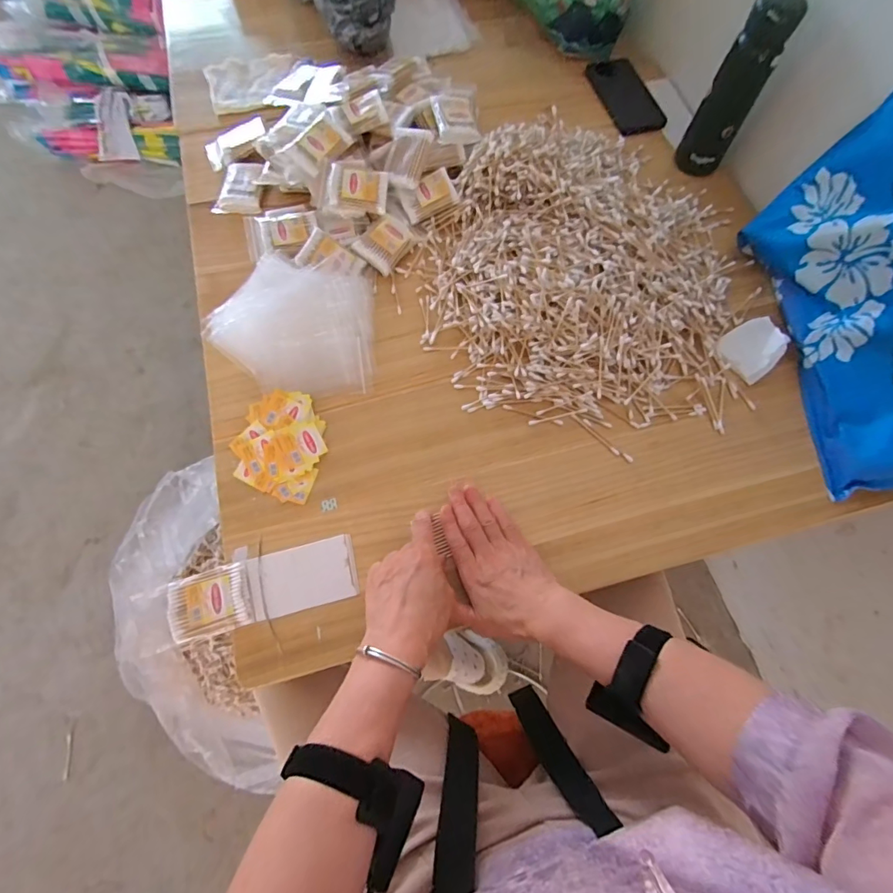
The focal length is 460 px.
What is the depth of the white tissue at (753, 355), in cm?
55.8
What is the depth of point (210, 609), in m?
0.45
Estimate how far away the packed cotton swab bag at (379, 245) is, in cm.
58.6
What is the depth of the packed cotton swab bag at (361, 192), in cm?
58.1
